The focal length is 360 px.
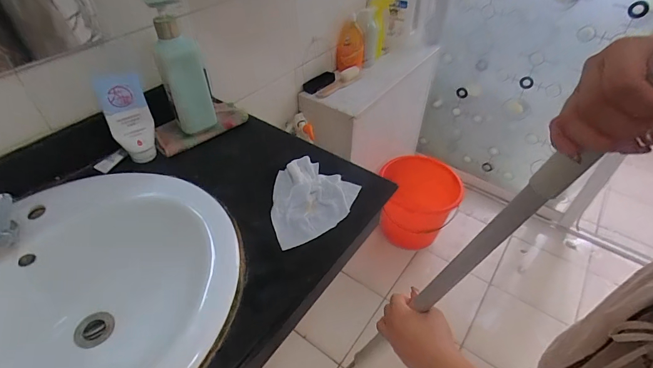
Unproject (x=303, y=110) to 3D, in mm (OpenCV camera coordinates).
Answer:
(-73, -228, 1109)

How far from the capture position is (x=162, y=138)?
71.2 cm

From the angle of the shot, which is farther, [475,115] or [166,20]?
[475,115]

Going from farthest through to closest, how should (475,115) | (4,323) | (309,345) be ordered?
(475,115)
(309,345)
(4,323)

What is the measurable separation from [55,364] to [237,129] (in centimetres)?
49.9

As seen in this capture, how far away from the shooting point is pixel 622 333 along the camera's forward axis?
1.292 ft

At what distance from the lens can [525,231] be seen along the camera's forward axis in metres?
1.576

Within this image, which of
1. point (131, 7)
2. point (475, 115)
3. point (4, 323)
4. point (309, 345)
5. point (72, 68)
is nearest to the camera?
point (4, 323)

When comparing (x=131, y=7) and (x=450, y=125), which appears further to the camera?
(x=450, y=125)

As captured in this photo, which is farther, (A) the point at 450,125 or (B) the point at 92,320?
(A) the point at 450,125

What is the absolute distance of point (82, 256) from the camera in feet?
1.994

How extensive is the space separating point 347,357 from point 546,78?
1173 millimetres

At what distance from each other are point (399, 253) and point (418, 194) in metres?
0.246

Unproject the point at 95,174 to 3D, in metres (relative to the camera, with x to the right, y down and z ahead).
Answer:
(-0.420, -0.016, 0.649)

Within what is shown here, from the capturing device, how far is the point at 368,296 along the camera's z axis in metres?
1.292

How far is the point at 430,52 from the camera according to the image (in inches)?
53.90

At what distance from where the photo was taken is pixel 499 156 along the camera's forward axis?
5.023 ft

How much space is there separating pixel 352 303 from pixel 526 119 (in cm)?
96.8

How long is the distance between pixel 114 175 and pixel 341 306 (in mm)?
867

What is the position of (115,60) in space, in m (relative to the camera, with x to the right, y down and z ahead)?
(-0.389, -0.228, 0.659)

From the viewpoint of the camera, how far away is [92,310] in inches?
23.74

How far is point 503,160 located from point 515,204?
133.6 cm

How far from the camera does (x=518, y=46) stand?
1.277 m
